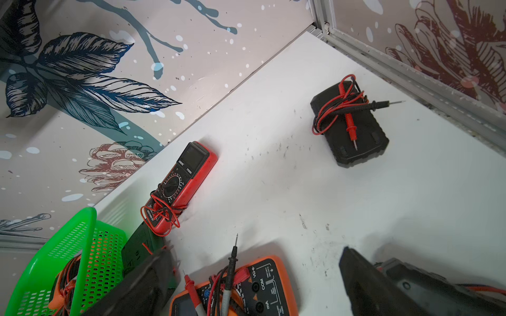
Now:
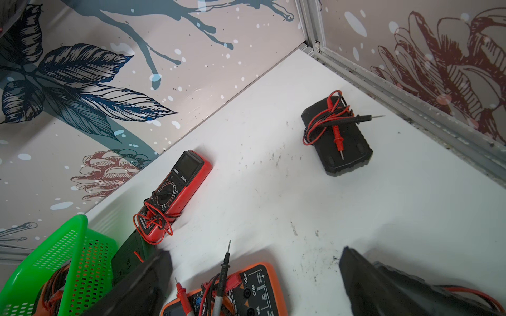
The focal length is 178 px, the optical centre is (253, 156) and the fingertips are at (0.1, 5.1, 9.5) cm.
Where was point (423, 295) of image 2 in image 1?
[443, 295]
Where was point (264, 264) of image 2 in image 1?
[272, 258]
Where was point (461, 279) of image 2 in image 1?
[485, 277]
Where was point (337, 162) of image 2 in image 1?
[350, 152]
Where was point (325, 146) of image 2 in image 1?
[337, 136]
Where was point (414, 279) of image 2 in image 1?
[434, 278]
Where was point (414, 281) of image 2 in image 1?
[433, 280]
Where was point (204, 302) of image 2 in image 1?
[213, 295]
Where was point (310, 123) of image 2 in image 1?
[320, 111]
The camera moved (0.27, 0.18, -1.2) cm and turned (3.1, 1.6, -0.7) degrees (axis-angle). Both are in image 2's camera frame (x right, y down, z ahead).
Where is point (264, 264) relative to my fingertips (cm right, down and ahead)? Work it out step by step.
Match in image 1: (272, 258)
Lens distortion: small
Without the rotation = (272, 258) rotated by (-3.1, -1.6, 0.7) degrees = (266, 271)
Parallax in y = 271 - 264 = 7 px, too small to triangulate
Estimated depth ≈ 23.7 cm
Right of the camera ≈ 1.4 cm
Down from the camera ≈ 13.5 cm
From the fingertips = (right, down, depth) - fingertips = (1.4, 13.5, 23.7) - (0.1, 5.1, 9.5) = (1.3, 8.4, 14.2) cm
Would closing now pinch that exact spot? no
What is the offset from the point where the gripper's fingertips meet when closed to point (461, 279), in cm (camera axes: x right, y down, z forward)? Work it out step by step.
Match in image 1: (485, 277)
Lens distortion: small
Without the rotation = (485, 277) rotated by (-3.1, -1.6, 0.7) degrees = (479, 290)
Parallax in x = 479 - 461 = 18 px
Pixels from centre = 479 - 253 = 226 px
Depth = (focal length * move right - pixels from centre * move ahead) / parallax = (178 * 0.27 - 226 * (-1.2)) / 18 = (48.06 - (-271.2)) / 18 = 319.26 / 18 = 17.7 cm
Right of the camera ≈ 20.7 cm
Down from the camera ≈ 11.5 cm
From the fingertips = (right, down, depth) - fingertips = (20.7, 11.5, 17.7) - (0.1, 5.1, 9.5) = (20.6, 6.4, 8.2) cm
Would closing now pinch that exact spot? no
